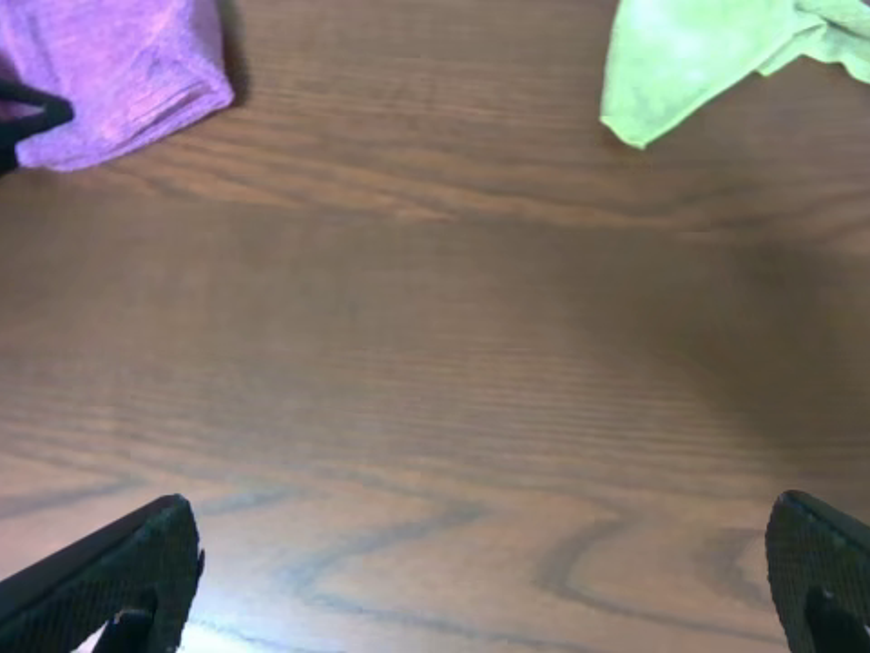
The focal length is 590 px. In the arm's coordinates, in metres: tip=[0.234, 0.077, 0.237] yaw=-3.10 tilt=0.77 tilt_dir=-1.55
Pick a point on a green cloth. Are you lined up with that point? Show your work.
Green cloth: pixel (689, 44)
Going straight down, the gripper lands at: (463, 534)
Offset right in the image ≈ 0.156 m
Offset up in the image ≈ 0.328 m
Image right, in the arm's axes = (cos(yaw), sin(yaw)) = (cos(-3.10), sin(-3.10)) = (-0.999, -0.042)
Image up, in the arm's axes = (-sin(yaw), cos(yaw)) = (0.042, -0.999)
Move = offset right × image right + offset up × image up = 0.156 × (-0.999, -0.042) + 0.328 × (0.042, -0.999) = (-0.142, -0.334) m
Goal = tip + move = (0.234, 0.077) + (-0.142, -0.334) = (0.092, -0.257) m
Length of the move = √((-0.142)² + (-0.334)²) = 0.363 m
Lined up (within 0.02 m)? 0.363 ≥ 0.02, so no
